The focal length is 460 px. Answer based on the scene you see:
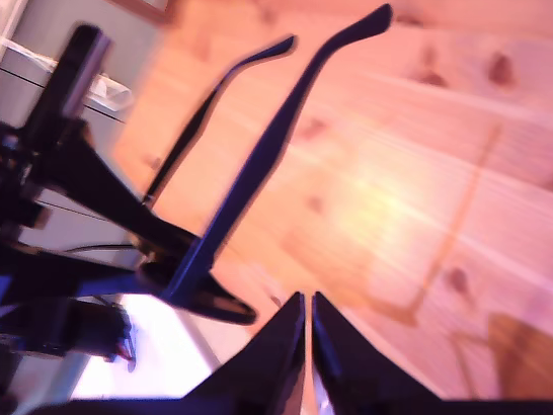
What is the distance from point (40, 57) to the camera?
1779 millimetres

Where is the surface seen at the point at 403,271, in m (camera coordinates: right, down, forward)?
(0.093, 0.047, 0.330)

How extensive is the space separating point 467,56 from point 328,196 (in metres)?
0.160

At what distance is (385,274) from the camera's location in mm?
341

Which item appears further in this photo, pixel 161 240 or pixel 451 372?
pixel 451 372

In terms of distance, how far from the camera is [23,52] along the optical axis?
1.758 metres

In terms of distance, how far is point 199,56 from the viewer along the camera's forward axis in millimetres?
738

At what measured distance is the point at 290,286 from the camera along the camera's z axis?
416 mm

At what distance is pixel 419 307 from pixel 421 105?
0.161 metres

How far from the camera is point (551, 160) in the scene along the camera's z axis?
0.276 meters

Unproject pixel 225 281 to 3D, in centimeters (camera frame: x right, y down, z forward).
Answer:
(-5.5, 8.0, 49.4)

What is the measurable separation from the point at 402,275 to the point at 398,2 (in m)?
0.259

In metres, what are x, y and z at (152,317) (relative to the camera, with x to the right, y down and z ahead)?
(-0.152, 0.135, 0.572)

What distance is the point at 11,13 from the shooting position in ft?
5.629

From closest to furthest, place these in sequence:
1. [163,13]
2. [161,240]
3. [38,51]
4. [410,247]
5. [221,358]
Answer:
[161,240], [410,247], [221,358], [163,13], [38,51]

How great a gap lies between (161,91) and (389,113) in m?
0.529

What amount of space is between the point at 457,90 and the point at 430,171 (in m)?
0.066

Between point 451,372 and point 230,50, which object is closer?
point 451,372

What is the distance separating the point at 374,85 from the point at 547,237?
210 mm

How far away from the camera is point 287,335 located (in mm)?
102

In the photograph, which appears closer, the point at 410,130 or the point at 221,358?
the point at 410,130

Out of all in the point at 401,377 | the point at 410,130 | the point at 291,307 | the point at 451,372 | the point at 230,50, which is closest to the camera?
the point at 401,377

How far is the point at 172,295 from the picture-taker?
172 millimetres
